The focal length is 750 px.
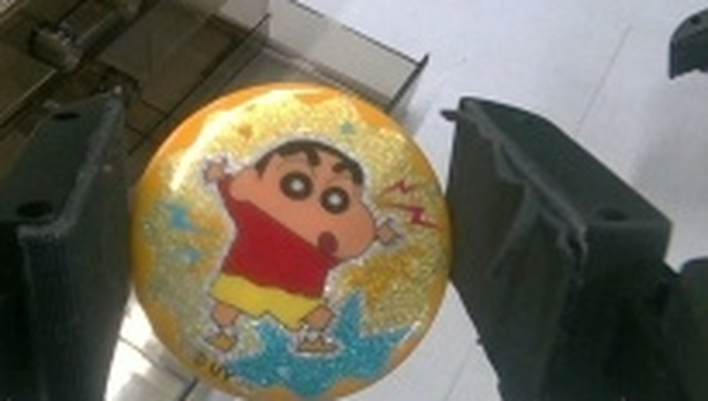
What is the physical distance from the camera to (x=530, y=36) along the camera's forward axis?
0.364m

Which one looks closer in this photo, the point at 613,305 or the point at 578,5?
the point at 613,305

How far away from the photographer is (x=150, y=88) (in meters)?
0.268

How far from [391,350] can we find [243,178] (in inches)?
1.13

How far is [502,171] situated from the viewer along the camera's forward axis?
0.097m

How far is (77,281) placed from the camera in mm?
76

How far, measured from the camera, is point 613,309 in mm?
85

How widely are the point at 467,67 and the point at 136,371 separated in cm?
20.0

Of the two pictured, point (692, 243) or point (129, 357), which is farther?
point (692, 243)

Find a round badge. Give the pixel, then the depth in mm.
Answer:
[291, 243], 93 mm

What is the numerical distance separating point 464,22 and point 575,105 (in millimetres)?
64

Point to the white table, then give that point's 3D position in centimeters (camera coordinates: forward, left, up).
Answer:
[471,5], at (37.1, -5.3, 9.2)

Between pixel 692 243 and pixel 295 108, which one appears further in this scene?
pixel 692 243

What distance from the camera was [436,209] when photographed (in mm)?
99

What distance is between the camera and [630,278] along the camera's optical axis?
0.084m

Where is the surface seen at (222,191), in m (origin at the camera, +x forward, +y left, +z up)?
(0.094, 0.017, 0.001)

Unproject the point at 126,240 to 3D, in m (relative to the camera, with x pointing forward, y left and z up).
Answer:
(0.098, 0.031, -0.005)

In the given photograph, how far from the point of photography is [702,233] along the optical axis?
308 millimetres
